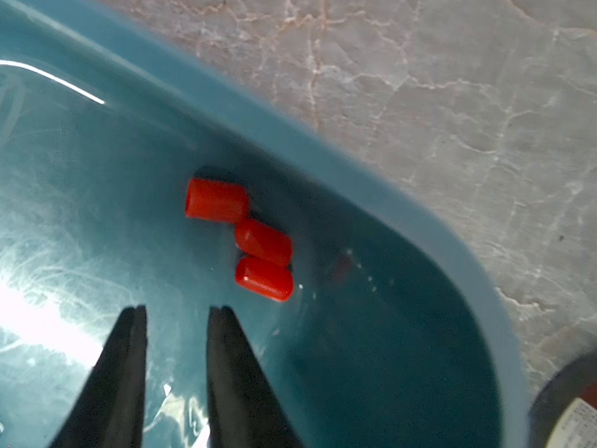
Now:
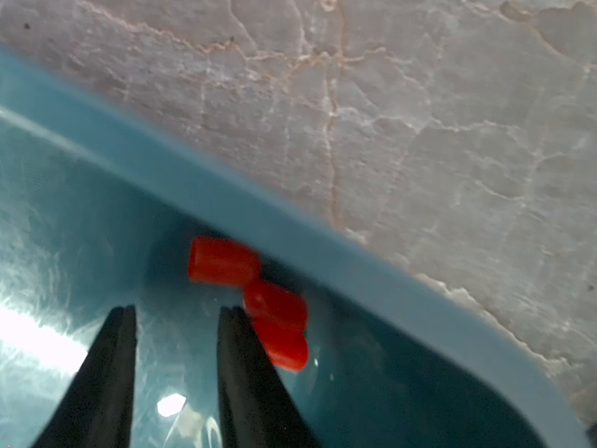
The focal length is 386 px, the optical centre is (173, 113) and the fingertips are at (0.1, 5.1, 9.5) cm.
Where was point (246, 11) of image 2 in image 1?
out of view
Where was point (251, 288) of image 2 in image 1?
[241, 225]
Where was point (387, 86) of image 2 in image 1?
[367, 46]
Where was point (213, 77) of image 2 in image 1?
[207, 37]
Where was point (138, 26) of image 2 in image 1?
out of view
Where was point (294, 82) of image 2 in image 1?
[280, 42]
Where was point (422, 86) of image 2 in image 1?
[400, 46]
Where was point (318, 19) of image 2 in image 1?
out of view
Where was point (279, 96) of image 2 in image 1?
[268, 55]
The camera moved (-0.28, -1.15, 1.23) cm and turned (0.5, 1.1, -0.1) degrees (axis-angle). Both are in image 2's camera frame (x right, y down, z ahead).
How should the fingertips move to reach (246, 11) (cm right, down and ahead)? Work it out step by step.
In image 1: out of view, so can't triangulate
Depth ~ 10.4 cm
Right of the camera ~ 2.0 cm
Down from the camera ~ -2.5 cm
Offset = (right, down, depth) - fingertips = (2.0, -2.5, 10.4) - (0.1, 5.1, 9.5) = (1.9, -7.6, 0.9) cm
Is that point where the fingertips would close? no
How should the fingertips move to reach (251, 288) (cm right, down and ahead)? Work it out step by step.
In image 1: (241, 225)
Lens distortion: small
With the camera's turn undone = (241, 225) rotated by (-0.5, -1.1, 0.1) degrees = (233, 228)
Shift in y = 228 - 288 = -60 px
Pixels from centre = 228 - 113 = 115 px
Depth = (focal length * move down - pixels from centre * move ahead) / shift = (386 * (-1.15) - 115 * 1.23) / (-60) = (-443.9 - 141.45) / (-60) = -585.35 / (-60) = 9.8 cm
Right of the camera ~ 2.0 cm
Down from the camera ~ 4.1 cm
Offset = (right, down, depth) - fingertips = (2.0, 4.1, 9.8) - (0.1, 5.1, 9.5) = (1.9, -1.0, 0.3) cm
Is that point where the fingertips would close? maybe
